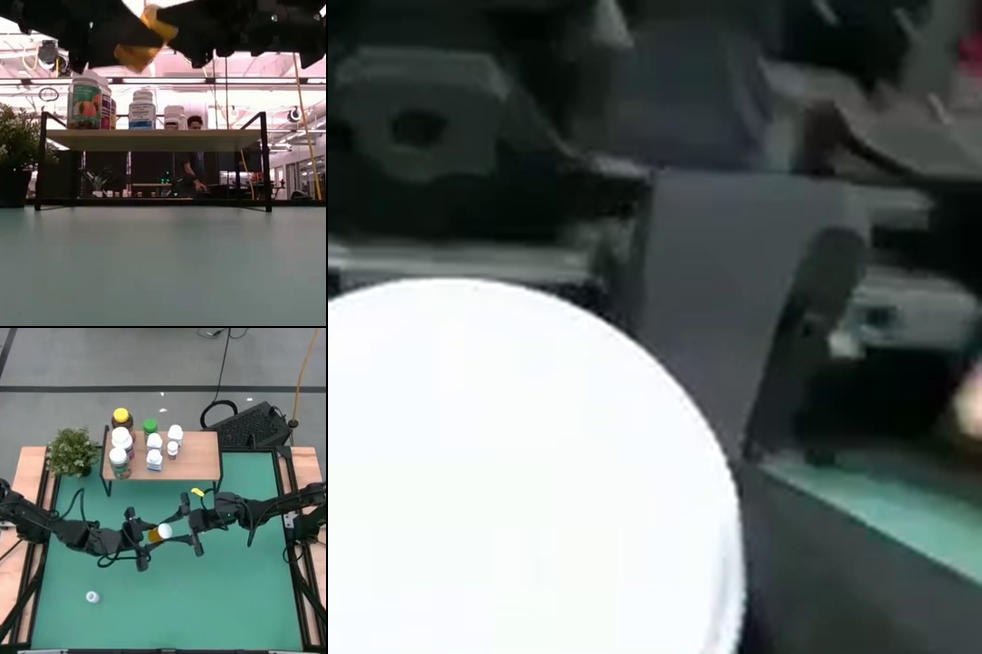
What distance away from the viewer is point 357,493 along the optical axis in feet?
0.313

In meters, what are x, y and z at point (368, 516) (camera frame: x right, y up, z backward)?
(-0.022, -0.015, -0.095)

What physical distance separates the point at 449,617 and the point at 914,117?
119 mm

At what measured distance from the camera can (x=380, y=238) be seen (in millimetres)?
175

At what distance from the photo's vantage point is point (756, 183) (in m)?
0.163

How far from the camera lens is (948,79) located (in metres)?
4.137

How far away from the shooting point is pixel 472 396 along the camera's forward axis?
0.103 m

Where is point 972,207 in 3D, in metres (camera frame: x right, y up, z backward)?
(0.041, 0.017, -0.189)

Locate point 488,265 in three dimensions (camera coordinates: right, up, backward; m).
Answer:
(-0.024, 0.009, -0.176)

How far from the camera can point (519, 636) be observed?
0.093 metres

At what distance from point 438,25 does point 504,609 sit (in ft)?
0.330

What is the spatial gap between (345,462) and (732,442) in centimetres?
7.0

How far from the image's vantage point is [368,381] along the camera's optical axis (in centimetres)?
10.1

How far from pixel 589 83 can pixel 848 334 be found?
0.054m

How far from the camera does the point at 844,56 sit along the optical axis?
4209mm

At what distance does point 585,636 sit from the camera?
0.095 meters
